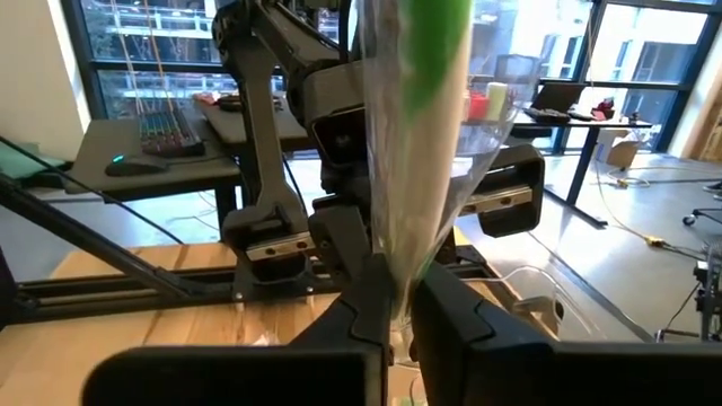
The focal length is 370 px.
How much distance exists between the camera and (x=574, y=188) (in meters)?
3.000

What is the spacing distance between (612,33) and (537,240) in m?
2.654

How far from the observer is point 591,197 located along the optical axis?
3194 millimetres

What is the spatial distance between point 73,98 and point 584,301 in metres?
3.794

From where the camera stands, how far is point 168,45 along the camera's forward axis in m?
2.984

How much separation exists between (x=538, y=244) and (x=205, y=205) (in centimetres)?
231.7

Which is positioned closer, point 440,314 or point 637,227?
point 440,314

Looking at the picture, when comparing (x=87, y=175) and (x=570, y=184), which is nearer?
(x=87, y=175)

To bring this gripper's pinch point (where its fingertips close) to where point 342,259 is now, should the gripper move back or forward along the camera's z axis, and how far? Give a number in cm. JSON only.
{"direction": "forward", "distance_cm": 8.5}

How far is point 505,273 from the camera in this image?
0.652 meters

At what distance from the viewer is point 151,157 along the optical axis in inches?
34.18

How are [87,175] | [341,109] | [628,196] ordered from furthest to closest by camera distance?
[628,196]
[87,175]
[341,109]

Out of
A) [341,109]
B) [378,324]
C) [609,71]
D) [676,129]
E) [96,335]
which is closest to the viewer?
[378,324]

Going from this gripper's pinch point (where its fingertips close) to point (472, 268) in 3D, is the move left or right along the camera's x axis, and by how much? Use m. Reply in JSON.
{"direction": "right", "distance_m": 0.177}

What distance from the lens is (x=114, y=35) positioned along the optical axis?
9.482ft

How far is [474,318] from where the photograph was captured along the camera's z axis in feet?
0.215

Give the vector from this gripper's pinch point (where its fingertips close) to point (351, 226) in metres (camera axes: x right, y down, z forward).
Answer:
(-0.020, -0.005, 0.092)

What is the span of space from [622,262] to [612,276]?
223 mm

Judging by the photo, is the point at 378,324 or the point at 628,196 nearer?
the point at 378,324

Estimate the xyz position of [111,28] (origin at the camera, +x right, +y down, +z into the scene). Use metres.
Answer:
(-2.044, -1.378, 2.865)

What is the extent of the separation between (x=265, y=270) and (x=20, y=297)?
1.619 feet

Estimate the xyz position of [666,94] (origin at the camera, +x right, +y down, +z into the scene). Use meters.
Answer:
(3.375, -1.227, 4.095)

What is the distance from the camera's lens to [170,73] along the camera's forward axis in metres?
3.065

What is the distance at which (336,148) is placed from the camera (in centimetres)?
21.3

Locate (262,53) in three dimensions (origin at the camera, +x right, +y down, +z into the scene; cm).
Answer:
(-13.2, -18.5, 45.2)

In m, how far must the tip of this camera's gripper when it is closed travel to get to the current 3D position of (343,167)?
0.123

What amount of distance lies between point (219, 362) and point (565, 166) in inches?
169.34
